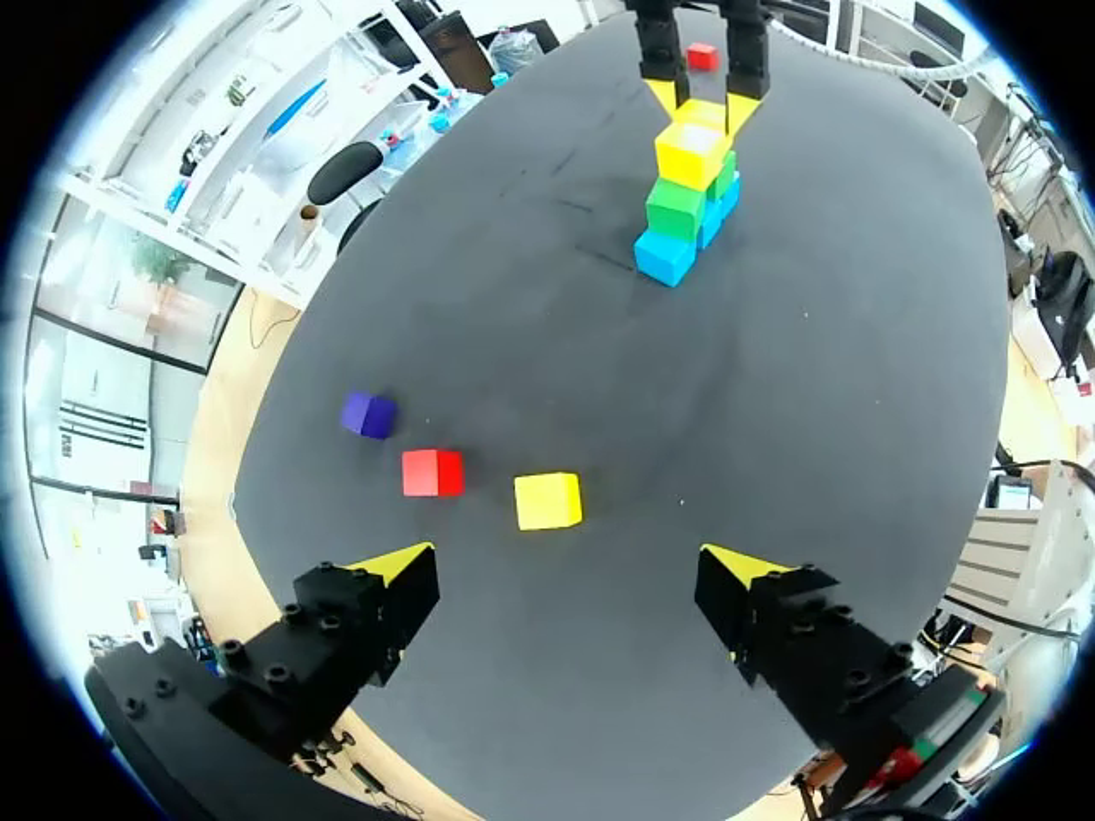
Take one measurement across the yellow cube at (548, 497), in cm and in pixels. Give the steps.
Physical size ≈ 3.0 cm
Edges: (546, 474), (551, 529)
Size in pixels = √((551 - 546)² + (529 - 474)²) = 55 px
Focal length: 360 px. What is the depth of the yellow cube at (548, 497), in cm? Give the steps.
Depth = focal length · physical size / size in pixels = 360 · 3.0 / 55 = 19.6 cm
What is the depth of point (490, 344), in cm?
25.5
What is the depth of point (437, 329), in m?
0.272
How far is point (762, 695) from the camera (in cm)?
15.8
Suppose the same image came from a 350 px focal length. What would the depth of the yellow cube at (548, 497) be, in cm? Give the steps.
Depth = focal length · physical size / size in pixels = 350 · 3.0 / 55 = 19.1 cm
